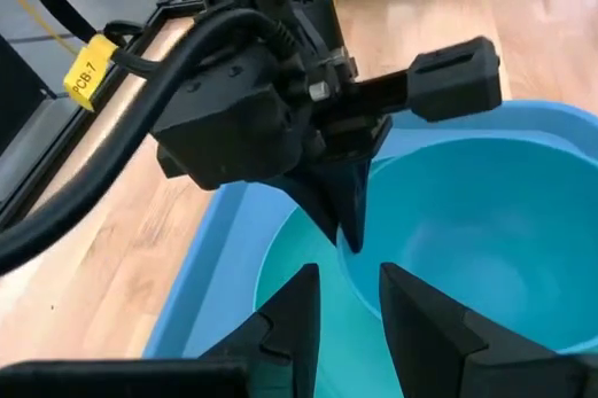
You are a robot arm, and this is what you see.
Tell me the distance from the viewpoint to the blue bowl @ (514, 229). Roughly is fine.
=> Roughly 24 cm.
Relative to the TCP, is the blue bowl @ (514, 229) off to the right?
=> Yes.
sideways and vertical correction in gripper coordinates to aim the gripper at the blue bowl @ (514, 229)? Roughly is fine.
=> 12 cm to the right and 4 cm down.
